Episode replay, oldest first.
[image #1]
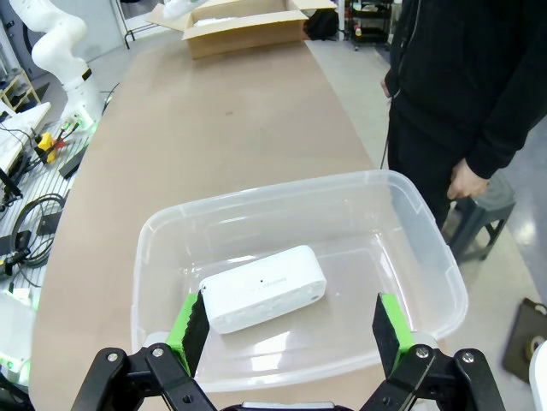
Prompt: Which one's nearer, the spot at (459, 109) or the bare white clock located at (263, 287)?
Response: the bare white clock located at (263, 287)

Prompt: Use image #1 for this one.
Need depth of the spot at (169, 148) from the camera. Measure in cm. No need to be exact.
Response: 59 cm

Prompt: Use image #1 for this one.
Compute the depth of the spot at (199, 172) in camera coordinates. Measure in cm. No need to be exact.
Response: 54 cm

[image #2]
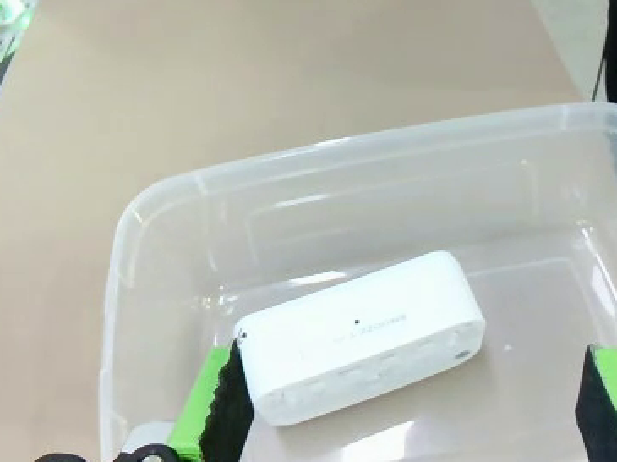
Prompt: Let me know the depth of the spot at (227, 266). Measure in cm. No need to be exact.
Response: 42 cm

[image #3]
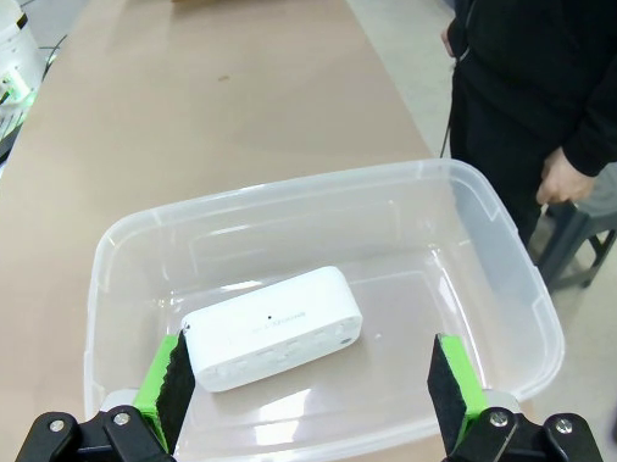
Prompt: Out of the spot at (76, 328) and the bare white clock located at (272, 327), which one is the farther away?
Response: the spot at (76, 328)

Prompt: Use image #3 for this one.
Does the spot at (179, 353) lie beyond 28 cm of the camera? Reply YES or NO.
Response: NO

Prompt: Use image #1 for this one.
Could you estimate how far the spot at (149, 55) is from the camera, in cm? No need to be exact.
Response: 96 cm

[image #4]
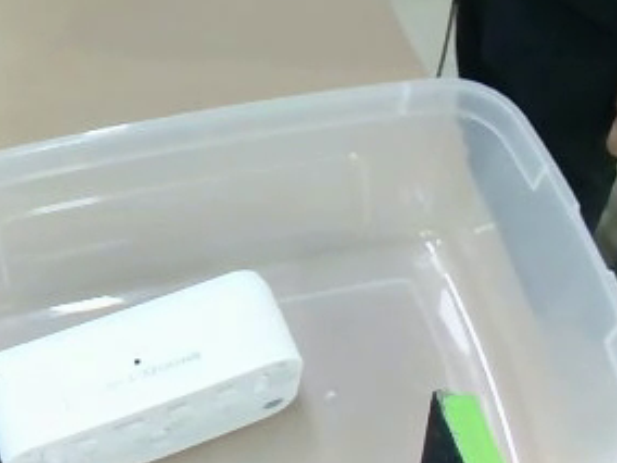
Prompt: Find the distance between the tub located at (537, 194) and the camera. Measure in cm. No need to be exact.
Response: 35 cm

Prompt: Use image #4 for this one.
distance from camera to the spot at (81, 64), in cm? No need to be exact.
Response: 52 cm

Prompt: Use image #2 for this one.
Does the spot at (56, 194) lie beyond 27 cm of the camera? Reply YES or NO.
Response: YES

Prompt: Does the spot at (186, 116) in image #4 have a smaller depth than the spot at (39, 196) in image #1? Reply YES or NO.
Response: YES

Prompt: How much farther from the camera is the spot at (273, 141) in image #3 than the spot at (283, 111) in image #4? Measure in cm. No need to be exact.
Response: 18 cm

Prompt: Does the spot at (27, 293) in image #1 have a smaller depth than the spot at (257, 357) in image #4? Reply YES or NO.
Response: NO

